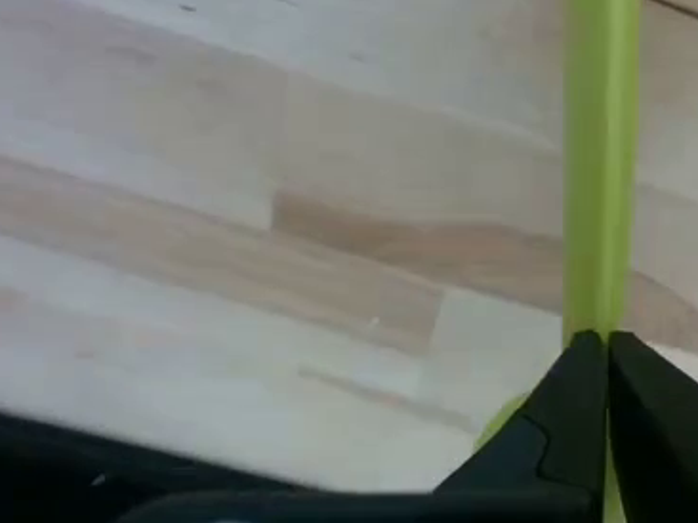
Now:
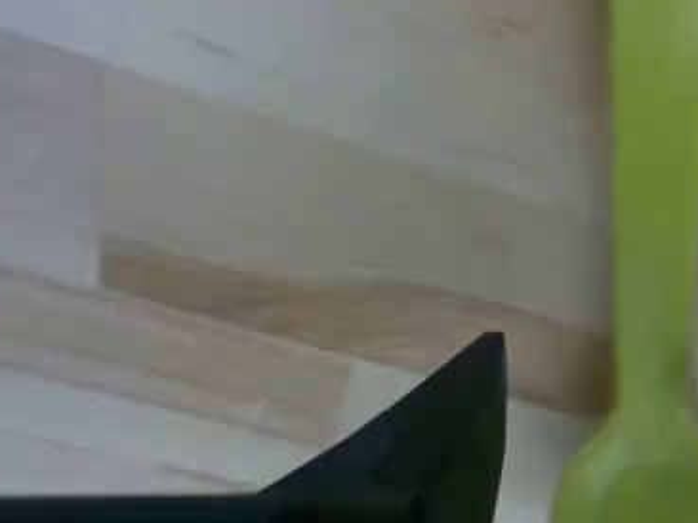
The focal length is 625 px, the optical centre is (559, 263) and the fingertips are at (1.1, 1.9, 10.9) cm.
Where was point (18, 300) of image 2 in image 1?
[213, 240]
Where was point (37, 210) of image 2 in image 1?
[233, 173]
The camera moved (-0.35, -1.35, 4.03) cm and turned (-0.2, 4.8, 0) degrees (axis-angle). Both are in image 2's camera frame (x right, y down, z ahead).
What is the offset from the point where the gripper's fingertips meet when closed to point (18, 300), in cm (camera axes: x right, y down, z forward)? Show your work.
In image 1: (213, 240)
Lens distortion: small
Without the rotation = (213, 240) rotated by (0.2, -4.8, 0) degrees = (141, 237)
Parallax in x = 141 - 18 = 123 px
Pixels from centre = 141 - 559 = -418 px
Depth = (focal length × move right - pixels from centre × move ahead) / parallax = (625 × (-0.35) - (-418) × 4.03) / 123 = (-218.75 - (-1684.54)) / 123 = 1465.79 / 123 = 11.9 cm
Right of the camera ≈ -10.5 cm
Down from the camera ≈ 0.7 cm
Offset = (right, down, depth) - fingertips = (-10.5, 0.7, 11.9) - (1.1, 1.9, 10.9) = (-11.6, -1.2, 1.0) cm
Would the fingertips close on that exact spot? no
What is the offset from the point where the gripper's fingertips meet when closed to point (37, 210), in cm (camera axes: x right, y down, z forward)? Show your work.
In image 1: (233, 173)
Lens distortion: small
Without the rotation = (233, 173) rotated by (0.2, -4.8, 0) degrees = (163, 166)
Parallax in x = 163 - 37 = 126 px
Pixels from centre = 163 - 559 = -396 px
Depth = (focal length × move right - pixels from centre × move ahead) / parallax = (625 × (-0.35) - (-396) × 4.03) / 126 = (-218.75 - (-1595.88)) / 126 = 1377.13 / 126 = 10.9 cm
Right of the camera = (x - centre x) × depth / focal length = (37 - 559) × 10.9 / 625 = -9.1 cm
Down from the camera = (y - centre y) × depth / focal length = (210 - 263) × 10.9 / 625 = -0.9 cm
Offset = (right, down, depth) - fingertips = (-9.1, -0.9, 10.9) - (1.1, 1.9, 10.9) = (-10.2, -2.8, 0.0) cm
Would the fingertips close on that exact spot? no
